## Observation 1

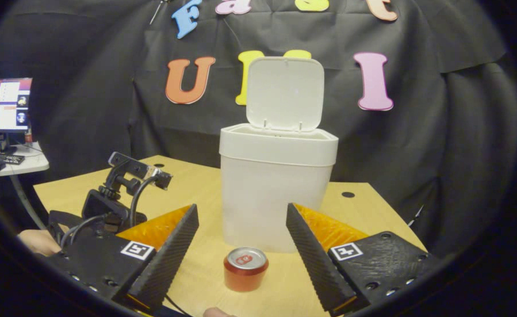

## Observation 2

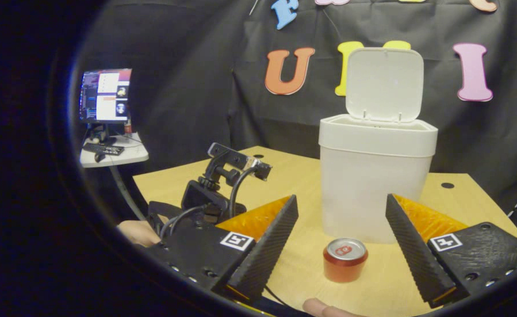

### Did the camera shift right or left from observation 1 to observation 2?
left

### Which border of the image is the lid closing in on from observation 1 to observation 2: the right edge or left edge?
right edge

